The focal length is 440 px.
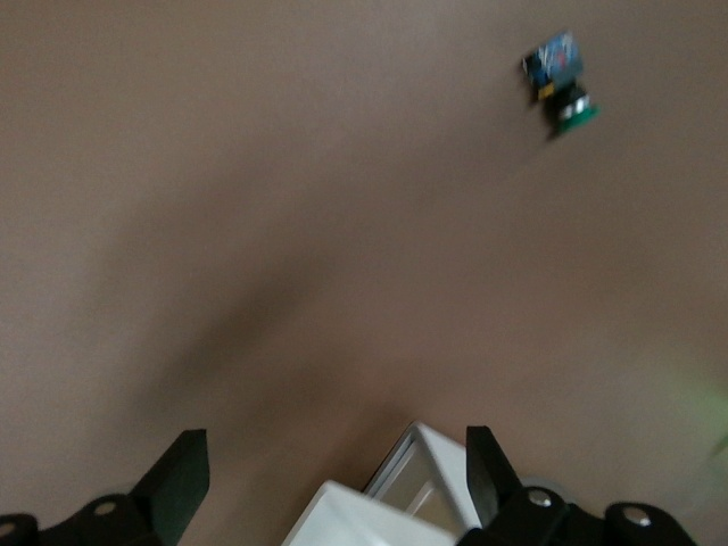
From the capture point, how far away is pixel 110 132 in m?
0.365

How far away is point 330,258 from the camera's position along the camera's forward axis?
41.9 cm

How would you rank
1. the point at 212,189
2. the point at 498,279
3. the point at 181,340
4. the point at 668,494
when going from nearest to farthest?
the point at 212,189 < the point at 181,340 < the point at 498,279 < the point at 668,494

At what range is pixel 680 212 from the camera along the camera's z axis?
18.22 inches

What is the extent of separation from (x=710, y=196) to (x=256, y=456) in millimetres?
552

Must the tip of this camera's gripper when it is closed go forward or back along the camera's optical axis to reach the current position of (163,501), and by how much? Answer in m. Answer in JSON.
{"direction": "back", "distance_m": 0.046}

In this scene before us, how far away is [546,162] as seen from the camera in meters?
0.428

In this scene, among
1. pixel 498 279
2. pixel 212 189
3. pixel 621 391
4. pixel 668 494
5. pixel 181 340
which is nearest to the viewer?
pixel 212 189

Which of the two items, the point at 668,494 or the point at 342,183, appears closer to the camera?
the point at 342,183

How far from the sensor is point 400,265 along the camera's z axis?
0.431 meters

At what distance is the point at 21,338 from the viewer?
0.392m

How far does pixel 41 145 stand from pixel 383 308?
328 mm

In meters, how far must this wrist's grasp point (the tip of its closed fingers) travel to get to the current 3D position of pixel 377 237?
0.275

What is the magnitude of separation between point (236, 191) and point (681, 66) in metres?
0.444

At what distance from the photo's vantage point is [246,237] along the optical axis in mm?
403

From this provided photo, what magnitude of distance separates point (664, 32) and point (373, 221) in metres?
0.330

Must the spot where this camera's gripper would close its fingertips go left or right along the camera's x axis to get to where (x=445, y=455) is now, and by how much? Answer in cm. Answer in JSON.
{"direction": "right", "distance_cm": 8.8}

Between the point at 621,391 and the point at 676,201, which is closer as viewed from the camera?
the point at 676,201

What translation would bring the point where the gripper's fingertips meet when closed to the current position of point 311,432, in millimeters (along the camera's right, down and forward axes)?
(-47, 105, 295)

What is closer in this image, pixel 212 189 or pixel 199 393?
pixel 212 189

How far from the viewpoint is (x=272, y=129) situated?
0.384 meters

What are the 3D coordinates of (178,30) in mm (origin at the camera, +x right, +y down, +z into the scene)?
(-153, -199, 355)

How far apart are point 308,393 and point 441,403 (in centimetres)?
14.3

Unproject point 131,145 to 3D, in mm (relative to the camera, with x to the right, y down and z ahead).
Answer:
(-199, -110, 370)

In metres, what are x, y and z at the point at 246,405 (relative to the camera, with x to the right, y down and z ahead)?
(-0.121, 0.131, 0.440)

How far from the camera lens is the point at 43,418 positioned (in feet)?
1.353

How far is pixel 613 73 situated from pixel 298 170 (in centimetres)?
31.4
